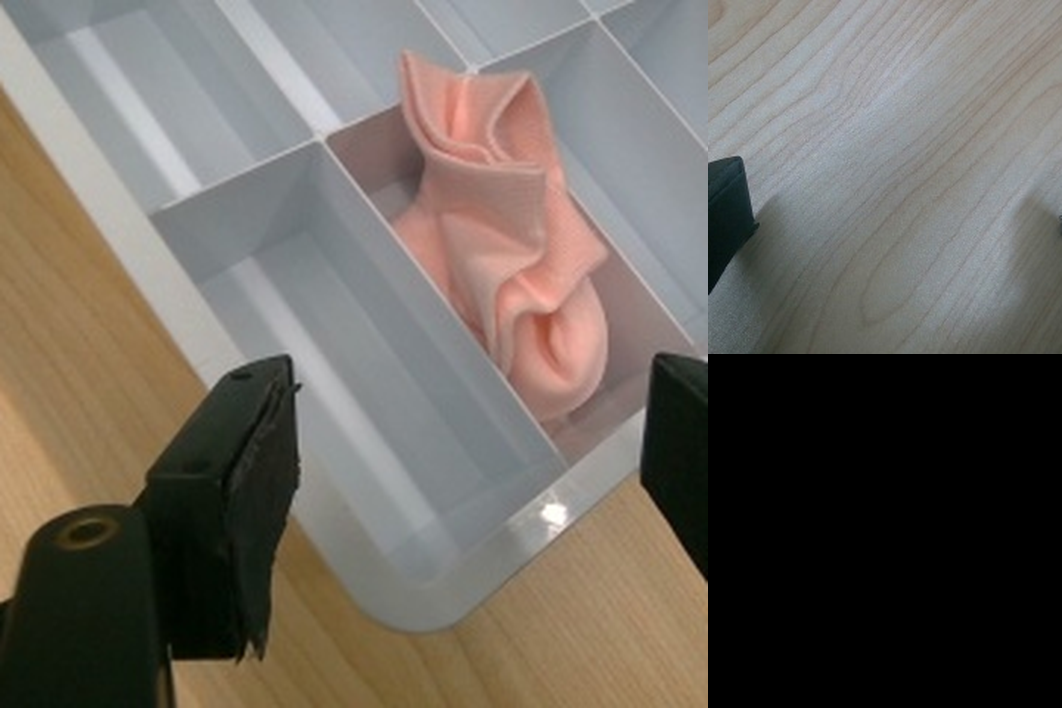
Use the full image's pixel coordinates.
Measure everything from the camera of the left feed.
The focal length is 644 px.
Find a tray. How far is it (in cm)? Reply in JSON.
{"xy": [131, 208], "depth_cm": 13.4}
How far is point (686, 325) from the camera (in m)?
0.255
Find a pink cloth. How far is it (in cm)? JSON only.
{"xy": [518, 249], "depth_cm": 17.4}
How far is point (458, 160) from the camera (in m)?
0.171
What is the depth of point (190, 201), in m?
0.175
